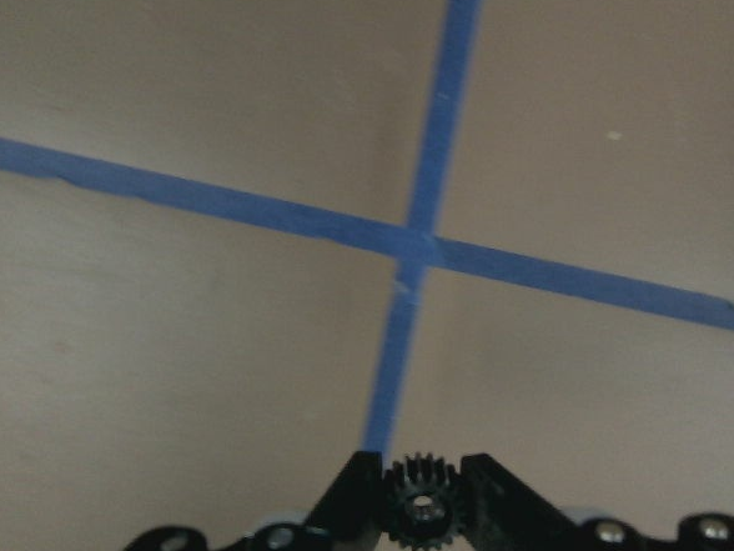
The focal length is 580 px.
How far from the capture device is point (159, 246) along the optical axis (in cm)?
19.1

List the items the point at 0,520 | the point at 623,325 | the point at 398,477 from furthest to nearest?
1. the point at 0,520
2. the point at 623,325
3. the point at 398,477

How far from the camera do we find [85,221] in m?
0.190

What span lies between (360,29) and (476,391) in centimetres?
12.3

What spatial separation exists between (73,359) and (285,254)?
0.272 ft

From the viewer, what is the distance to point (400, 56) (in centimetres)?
17.5

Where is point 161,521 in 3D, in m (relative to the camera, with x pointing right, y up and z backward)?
(-0.075, -0.090, -0.214)

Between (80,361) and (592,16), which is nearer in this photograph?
(592,16)

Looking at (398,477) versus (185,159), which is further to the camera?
(185,159)

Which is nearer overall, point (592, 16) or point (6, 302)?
point (592, 16)

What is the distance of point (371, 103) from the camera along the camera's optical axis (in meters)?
0.178

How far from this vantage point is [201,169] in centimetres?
18.5

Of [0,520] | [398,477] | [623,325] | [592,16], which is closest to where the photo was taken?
[398,477]

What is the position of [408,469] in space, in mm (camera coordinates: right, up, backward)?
(10, -45, -135)

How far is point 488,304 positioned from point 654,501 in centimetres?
9.6

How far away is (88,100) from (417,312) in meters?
0.124

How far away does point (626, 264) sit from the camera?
0.187 m

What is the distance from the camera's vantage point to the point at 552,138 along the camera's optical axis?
17.9 cm

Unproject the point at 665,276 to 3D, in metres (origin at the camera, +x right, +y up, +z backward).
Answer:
(0.097, 0.000, -0.187)

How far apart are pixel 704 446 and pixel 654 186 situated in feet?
0.307

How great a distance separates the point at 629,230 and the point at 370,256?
8.4 centimetres

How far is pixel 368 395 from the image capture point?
20.0 centimetres

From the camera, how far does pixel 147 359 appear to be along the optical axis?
200 millimetres
